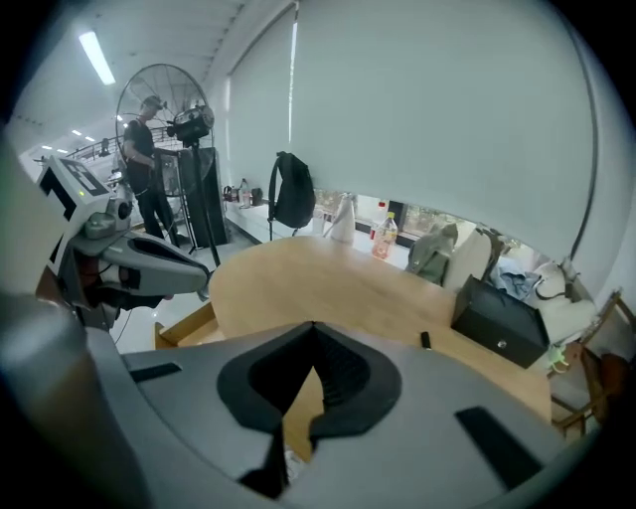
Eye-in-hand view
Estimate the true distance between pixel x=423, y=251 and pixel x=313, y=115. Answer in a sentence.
The distance of pixel x=423, y=251 from pixel x=313, y=115 is about 103.9 cm.
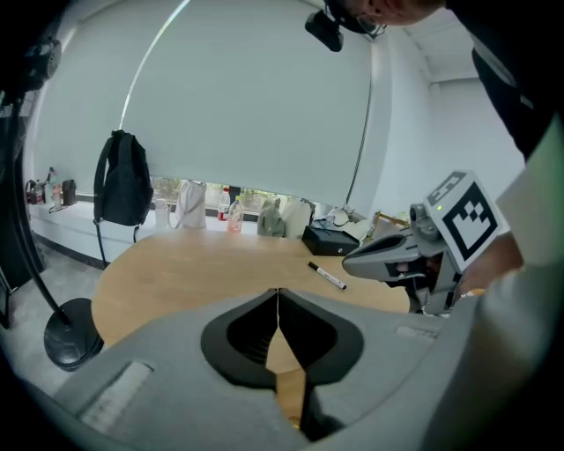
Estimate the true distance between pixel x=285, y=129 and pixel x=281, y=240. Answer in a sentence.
The distance of pixel x=285, y=129 from pixel x=281, y=240 is about 70.2 cm.
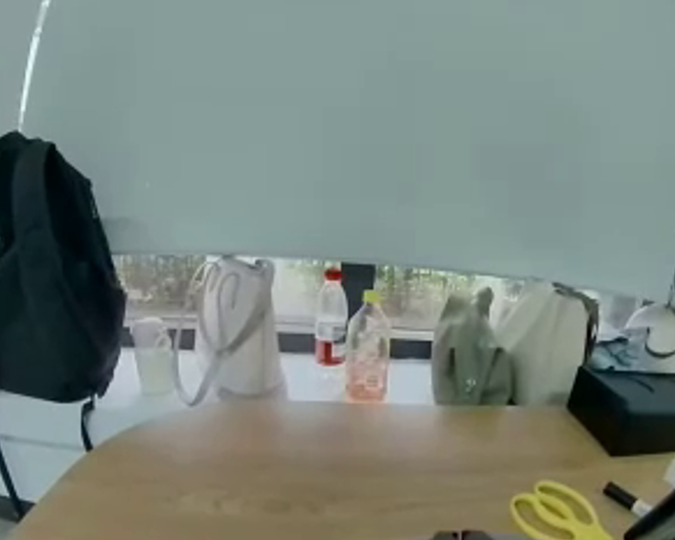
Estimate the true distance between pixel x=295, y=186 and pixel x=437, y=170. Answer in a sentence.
The distance of pixel x=295, y=186 from pixel x=437, y=170 is about 29.4 cm.
